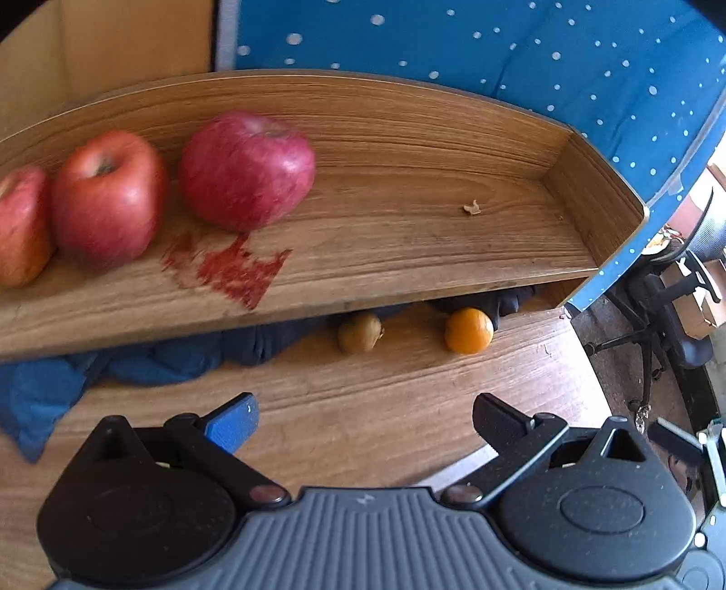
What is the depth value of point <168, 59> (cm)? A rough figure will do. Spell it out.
twelve centimetres
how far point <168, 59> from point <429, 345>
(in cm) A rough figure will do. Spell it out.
twenty-five centimetres
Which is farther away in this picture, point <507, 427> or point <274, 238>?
point <274, 238>
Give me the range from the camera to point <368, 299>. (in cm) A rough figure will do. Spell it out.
seventeen centimetres
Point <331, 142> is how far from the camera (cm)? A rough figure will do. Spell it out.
nineteen centimetres
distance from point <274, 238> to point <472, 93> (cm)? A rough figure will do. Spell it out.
seventeen centimetres
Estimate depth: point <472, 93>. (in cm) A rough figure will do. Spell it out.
nineteen centimetres
